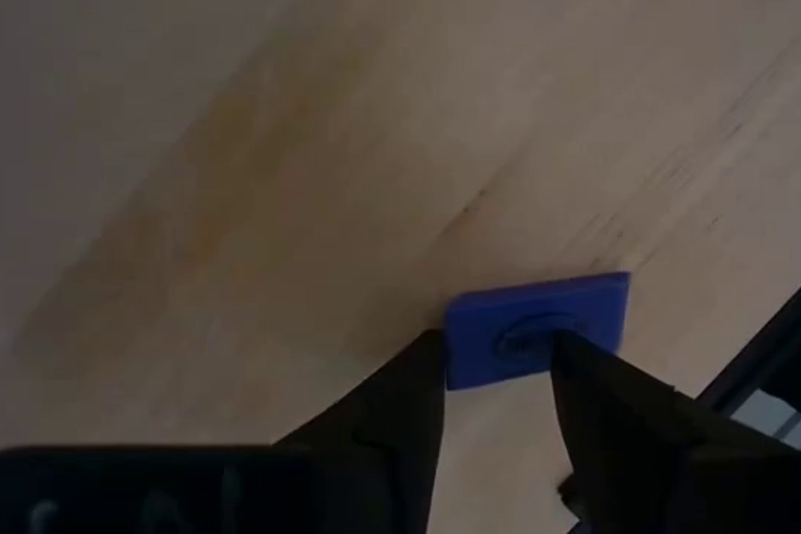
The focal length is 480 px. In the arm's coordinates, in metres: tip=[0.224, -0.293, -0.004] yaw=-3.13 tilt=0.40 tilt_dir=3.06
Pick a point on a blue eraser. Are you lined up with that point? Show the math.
Blue eraser: pixel (502, 321)
Going straight down, the gripper lands at: (504, 355)
Error right in the picture: about -0.004 m
Error up in the picture: about 0.012 m
Picture right, in the arm's axes = (cos(yaw), sin(yaw)) = (cos(-3.13), sin(-3.13)) = (-1.000, -0.012)
Picture up, in the arm's axes = (-sin(yaw), cos(yaw)) = (0.012, -1.000)
Move = error right * picture right + error up * picture up = -0.004 * (-1.000, -0.012) + 0.012 * (0.012, -1.000) = (0.004, -0.012) m
Goal = tip + move = (0.224, -0.293) + (0.004, -0.012) = (0.228, -0.305) m
Length of the move = sqrt(0.004^2 + (-0.012)^2) = 0.013 m
Lined up (within 0.02 m)? 0.013 < 0.02, so yes
